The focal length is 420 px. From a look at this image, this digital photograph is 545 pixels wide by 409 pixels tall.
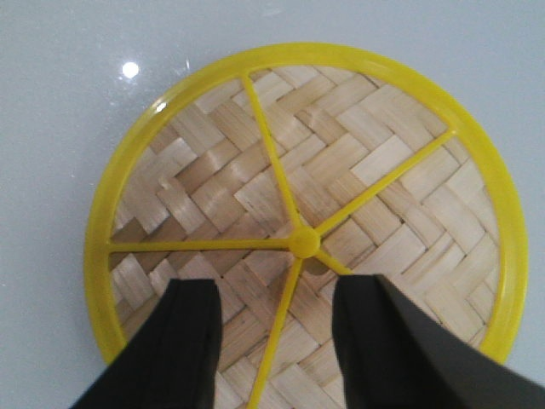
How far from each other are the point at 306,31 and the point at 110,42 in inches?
4.53

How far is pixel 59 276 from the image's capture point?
22.6cm

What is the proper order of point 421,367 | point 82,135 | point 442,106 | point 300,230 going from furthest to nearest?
point 82,135, point 442,106, point 300,230, point 421,367

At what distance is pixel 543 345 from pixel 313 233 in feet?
0.460

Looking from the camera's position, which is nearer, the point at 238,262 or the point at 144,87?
the point at 238,262

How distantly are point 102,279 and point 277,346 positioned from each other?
0.297 ft

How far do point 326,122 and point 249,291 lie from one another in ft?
0.294

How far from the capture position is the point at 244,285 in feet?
0.621

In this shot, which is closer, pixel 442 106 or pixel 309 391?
pixel 309 391

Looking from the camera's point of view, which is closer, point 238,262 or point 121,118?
point 238,262

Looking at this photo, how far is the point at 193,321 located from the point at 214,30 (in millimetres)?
201

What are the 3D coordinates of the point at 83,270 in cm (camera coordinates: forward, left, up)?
(20.8, 9.2, -3.7)

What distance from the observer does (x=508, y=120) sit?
0.237m

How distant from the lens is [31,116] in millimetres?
241

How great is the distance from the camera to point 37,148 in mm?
238

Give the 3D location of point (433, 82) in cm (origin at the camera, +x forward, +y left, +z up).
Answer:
(22.1, -8.6, 5.9)

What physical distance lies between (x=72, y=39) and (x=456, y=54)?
8.83 inches

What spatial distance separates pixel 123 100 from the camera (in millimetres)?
242

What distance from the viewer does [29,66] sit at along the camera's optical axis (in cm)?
24.6

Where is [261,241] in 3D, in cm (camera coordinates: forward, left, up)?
(19.0, 0.4, -2.1)

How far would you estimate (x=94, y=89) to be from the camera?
243 millimetres

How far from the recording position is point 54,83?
244 millimetres

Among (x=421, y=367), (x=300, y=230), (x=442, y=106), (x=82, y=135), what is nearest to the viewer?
(x=421, y=367)
